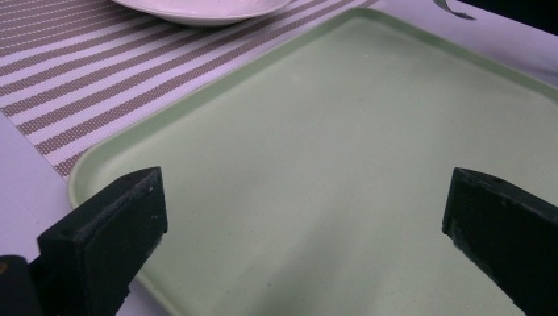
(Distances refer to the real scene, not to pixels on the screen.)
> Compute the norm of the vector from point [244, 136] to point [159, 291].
4.4 inches
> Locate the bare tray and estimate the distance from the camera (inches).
[342, 163], 8.0 inches
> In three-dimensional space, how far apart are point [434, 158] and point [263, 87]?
5.8 inches
